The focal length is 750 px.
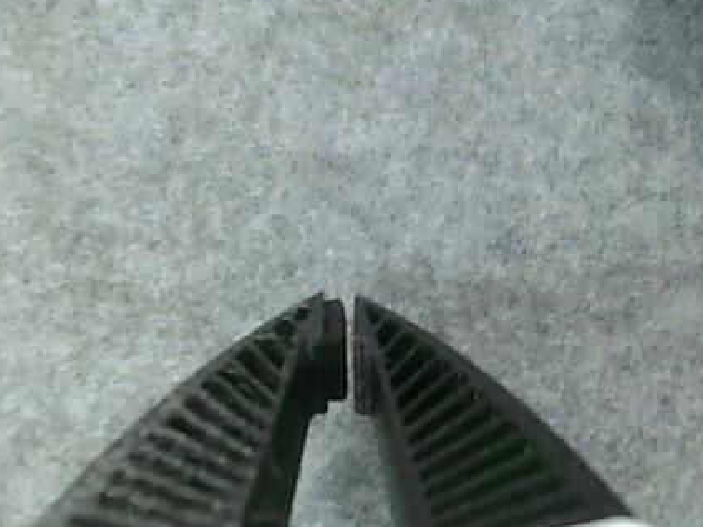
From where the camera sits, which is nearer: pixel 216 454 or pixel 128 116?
pixel 216 454

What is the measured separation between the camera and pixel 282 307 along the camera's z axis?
0.444 ft

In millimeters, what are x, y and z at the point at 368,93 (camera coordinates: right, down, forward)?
(3, -31, 135)

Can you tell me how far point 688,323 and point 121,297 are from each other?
102 mm

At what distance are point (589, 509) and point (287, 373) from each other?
0.147 ft

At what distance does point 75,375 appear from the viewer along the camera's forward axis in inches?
5.32

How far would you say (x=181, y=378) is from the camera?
0.443 ft

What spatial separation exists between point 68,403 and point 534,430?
0.081 meters

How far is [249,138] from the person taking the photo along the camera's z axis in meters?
0.135

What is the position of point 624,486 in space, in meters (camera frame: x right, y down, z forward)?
(0.049, 0.040, 0.136)

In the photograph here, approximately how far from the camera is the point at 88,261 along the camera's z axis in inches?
5.31

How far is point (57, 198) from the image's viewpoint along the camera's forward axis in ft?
0.442

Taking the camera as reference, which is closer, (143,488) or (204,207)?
(143,488)

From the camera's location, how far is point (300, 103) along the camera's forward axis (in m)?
0.135

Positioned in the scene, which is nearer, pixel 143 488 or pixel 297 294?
pixel 143 488

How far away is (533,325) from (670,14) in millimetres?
64

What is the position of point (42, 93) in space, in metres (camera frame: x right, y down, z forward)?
(-0.054, -0.030, 0.134)

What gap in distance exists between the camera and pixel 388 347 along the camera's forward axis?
0.116 metres

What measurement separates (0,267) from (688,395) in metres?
0.124

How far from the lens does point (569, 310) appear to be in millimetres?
136

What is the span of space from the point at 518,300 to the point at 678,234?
0.033 m
